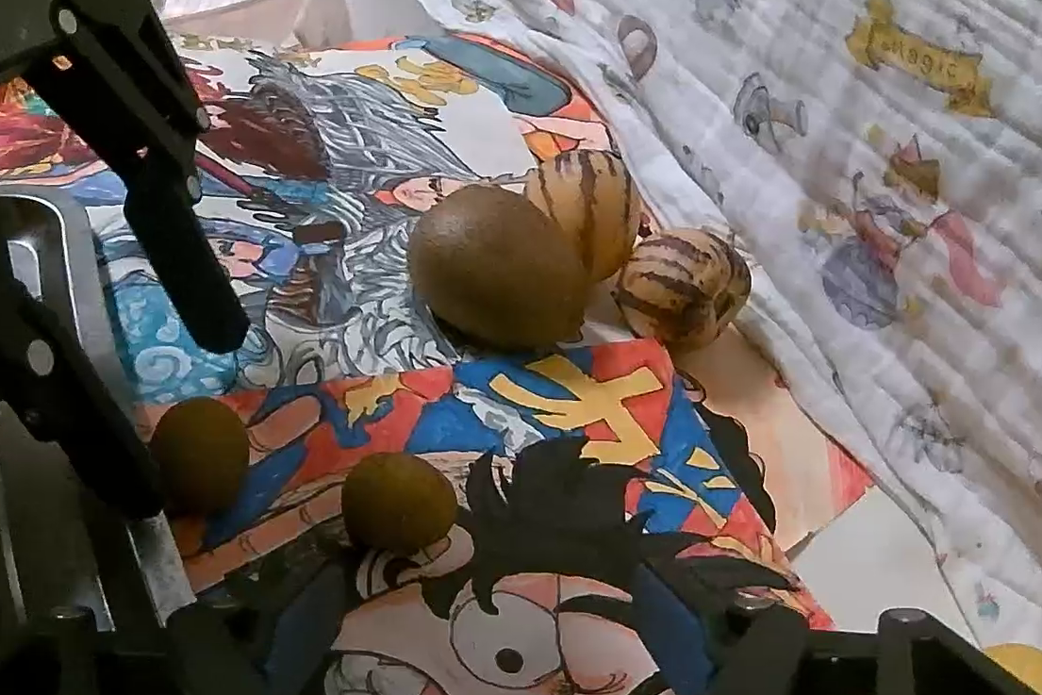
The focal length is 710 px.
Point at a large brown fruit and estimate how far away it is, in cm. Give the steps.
Pixel: (489, 261)
Edges: (419, 219), (581, 320)
Apparent size = √((581 − 419)² + (320 − 219)²) = 191 px
Physical size ≈ 6.7 cm
Depth = focal length × physical size ÷ apparent size = 710 × 6.7 ÷ 191 = 24.9 cm
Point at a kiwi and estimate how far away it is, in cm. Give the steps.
Pixel: (395, 500)
Edges: (341, 491), (456, 514)
Apparent size = √((456 − 341)² + (514 − 491)²) = 117 px
Physical size ≈ 3.0 cm
Depth = focal length × physical size ÷ apparent size = 710 × 3.0 ÷ 117 = 18.2 cm
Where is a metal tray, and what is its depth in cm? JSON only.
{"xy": [34, 529], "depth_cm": 15.3}
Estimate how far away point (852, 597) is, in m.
0.220
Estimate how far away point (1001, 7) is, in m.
0.177
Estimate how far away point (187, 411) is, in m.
0.171
